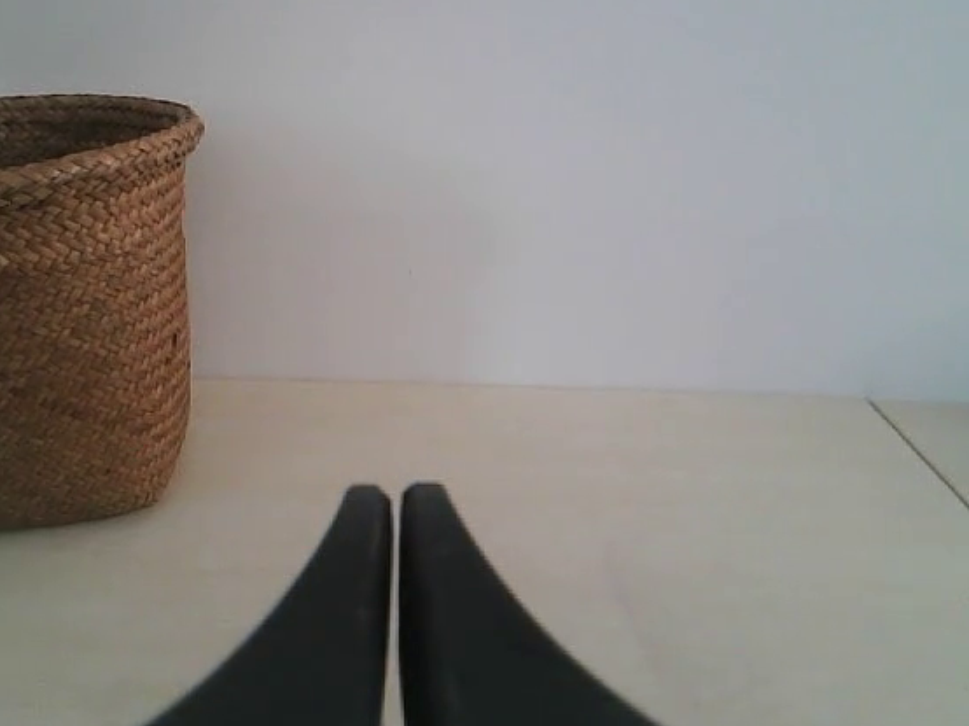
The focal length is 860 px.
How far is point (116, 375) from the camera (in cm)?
50.5
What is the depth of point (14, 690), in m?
0.426
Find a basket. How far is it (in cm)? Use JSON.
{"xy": [25, 350], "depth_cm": 47.0}
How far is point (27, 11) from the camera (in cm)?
60.7
